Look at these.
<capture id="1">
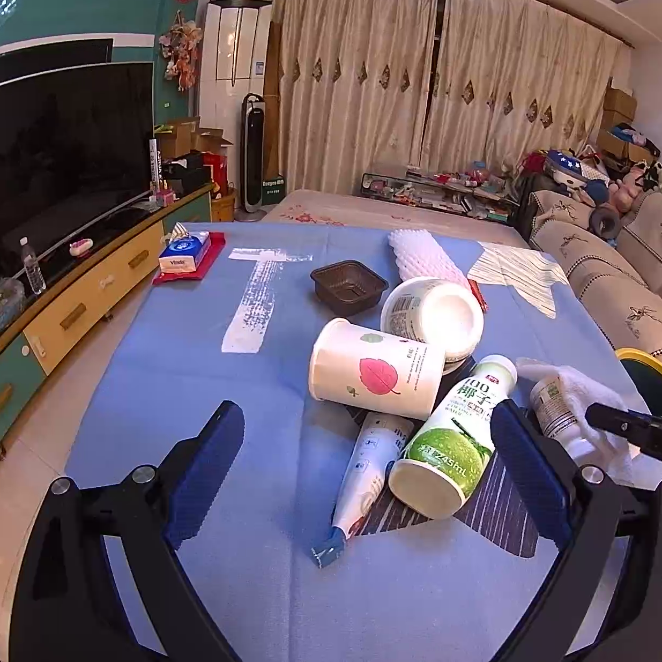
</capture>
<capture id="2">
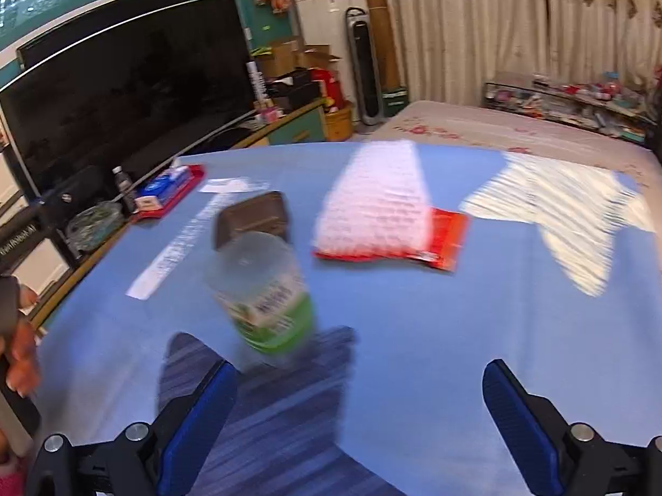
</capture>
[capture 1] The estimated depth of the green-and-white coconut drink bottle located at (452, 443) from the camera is 19 centimeters.
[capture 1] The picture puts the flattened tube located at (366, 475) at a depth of 19 centimeters.
